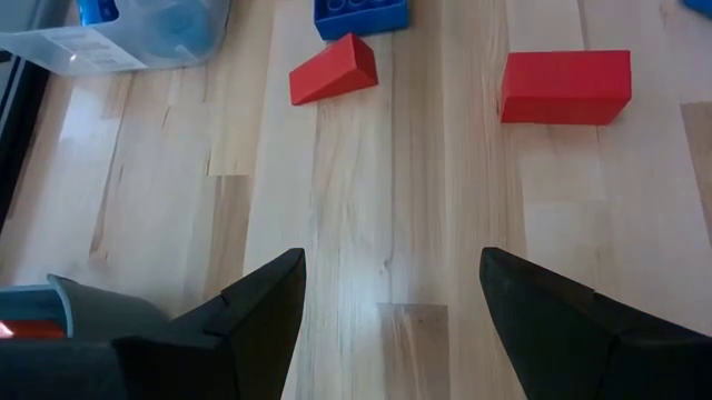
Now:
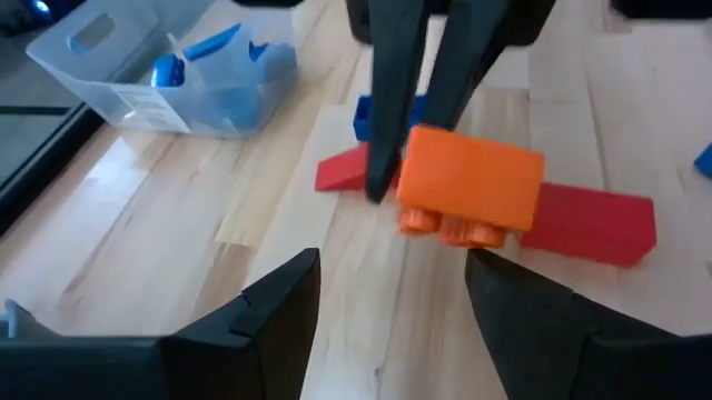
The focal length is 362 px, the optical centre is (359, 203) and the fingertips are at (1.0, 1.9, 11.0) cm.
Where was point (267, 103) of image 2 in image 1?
[217, 17]
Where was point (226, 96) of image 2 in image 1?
[170, 19]
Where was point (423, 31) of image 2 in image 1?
out of view
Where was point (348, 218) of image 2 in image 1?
[332, 127]
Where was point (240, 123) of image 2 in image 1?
[196, 47]
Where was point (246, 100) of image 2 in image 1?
[193, 19]
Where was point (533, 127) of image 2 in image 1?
out of view
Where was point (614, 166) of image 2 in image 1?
[593, 24]
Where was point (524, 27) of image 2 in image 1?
out of view
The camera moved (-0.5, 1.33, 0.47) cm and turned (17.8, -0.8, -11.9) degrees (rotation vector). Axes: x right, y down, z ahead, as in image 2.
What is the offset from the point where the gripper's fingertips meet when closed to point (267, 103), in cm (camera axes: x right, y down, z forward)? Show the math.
Same point in image 1: (217, 17)
Lens distortion: small, but the shift is too small to rely on once the turn is undone
Depth by eye: about 31.7 cm
Right of the camera = (x - centre x) * depth / focal length = (267 - 359) * 31.7 / 362 = -8.1 cm
Down from the camera = (y - centre y) * depth / focal length = (103 - 203) * 31.7 / 362 = -8.8 cm
Offset = (right, down, depth) - fingertips = (-8.1, -8.8, 31.7) - (1.0, 1.9, 11.0) = (-9.1, -10.7, 20.7) cm
If I closed now, would that point be between the fingertips? no
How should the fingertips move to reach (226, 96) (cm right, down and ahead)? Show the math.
Same point in image 1: (170, 19)
Lens distortion: small
Corrected for the turn = (170, 19) rotated by (-17.8, 0.8, 11.9) degrees = (223, 115)
Disparity in y = 115 - 96 = 19 px
Pixels from centre = 115 - 203 = -88 px
Depth = (focal length * move down - pixels from centre * move ahead) / disparity = (362 * 1.33 - (-88) * 0.47) / 19 = (481.46 - (-41.36)) / 19 = 522.82 / 19 = 27.5 cm
Right of the camera: about -10.2 cm
Down from the camera: about -8.3 cm
Offset = (right, down, depth) - fingertips = (-10.2, -8.3, 27.5) - (1.0, 1.9, 11.0) = (-11.2, -10.2, 16.5) cm
If I closed now, would that point be between the fingertips? no
